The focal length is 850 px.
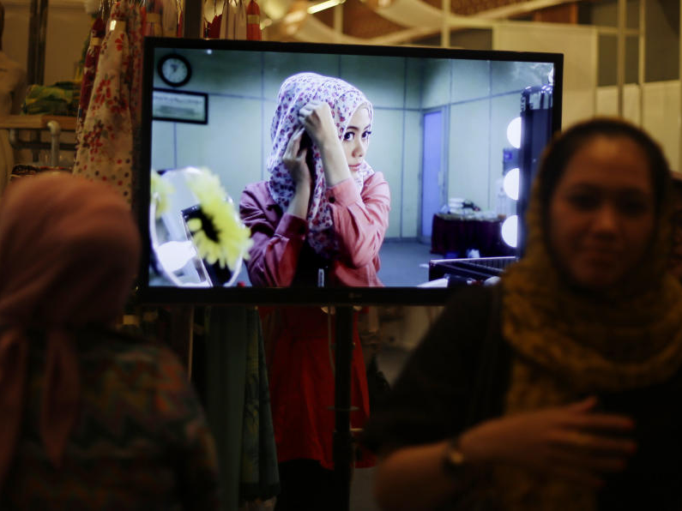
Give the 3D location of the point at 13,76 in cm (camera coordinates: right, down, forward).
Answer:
(-197, -108, 505)

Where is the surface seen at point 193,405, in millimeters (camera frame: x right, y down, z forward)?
(-222, 227, 1269)

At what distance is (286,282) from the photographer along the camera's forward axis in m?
2.63

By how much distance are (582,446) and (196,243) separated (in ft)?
5.54

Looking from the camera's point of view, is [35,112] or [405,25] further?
[405,25]

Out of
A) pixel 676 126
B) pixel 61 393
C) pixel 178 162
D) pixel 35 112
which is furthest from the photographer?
pixel 676 126

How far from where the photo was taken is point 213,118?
256cm

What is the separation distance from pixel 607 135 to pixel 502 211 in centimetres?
157

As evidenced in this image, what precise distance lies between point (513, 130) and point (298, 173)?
0.74 m

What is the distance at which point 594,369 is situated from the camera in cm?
120

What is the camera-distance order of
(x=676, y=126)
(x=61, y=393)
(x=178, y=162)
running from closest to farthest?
(x=61, y=393)
(x=178, y=162)
(x=676, y=126)

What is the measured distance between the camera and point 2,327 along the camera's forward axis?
125cm

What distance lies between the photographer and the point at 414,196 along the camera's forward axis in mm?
2721

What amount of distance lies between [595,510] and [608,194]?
45 centimetres

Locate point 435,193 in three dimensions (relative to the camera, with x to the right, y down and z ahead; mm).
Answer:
(302, -199, 2719)

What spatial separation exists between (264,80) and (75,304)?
4.94 ft

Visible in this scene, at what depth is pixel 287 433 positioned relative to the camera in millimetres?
3186

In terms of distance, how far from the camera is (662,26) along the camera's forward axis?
20.1 feet

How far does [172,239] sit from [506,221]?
43.0 inches

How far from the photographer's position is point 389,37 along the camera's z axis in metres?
6.72

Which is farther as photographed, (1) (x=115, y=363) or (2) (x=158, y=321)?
(2) (x=158, y=321)

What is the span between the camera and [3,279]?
126cm

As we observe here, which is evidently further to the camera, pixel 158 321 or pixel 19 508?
pixel 158 321
